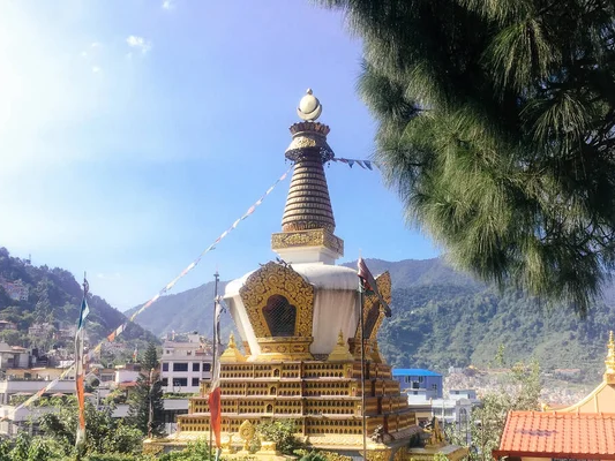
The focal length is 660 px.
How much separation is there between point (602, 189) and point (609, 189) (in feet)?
0.22

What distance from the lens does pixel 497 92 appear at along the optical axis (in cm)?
496

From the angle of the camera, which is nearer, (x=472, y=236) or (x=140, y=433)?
(x=472, y=236)

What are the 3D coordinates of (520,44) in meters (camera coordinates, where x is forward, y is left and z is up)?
(4.44, -1.43, 1.24)

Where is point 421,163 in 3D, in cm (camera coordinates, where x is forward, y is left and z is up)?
(624, -107, 63)

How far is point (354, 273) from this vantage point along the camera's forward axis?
1618 cm

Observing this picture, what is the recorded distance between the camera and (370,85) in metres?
6.48

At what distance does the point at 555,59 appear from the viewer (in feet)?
15.2

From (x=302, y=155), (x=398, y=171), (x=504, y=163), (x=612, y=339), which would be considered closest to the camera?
(x=504, y=163)

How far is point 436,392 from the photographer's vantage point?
65516 mm

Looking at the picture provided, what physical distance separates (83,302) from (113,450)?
455cm

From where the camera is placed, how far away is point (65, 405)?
23.2m

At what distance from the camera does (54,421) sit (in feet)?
61.0

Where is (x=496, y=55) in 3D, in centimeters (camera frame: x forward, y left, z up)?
(457, -130, 120)

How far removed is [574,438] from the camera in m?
9.76

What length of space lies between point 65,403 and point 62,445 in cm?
962

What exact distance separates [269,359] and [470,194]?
10.8 metres

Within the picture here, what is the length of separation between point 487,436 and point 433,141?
16910 mm

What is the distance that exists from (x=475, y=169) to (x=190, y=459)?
876cm

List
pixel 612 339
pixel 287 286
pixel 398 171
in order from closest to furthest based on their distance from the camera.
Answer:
pixel 398 171 → pixel 612 339 → pixel 287 286

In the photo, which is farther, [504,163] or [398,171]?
[398,171]

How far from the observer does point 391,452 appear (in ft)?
42.7

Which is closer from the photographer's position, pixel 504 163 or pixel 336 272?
pixel 504 163
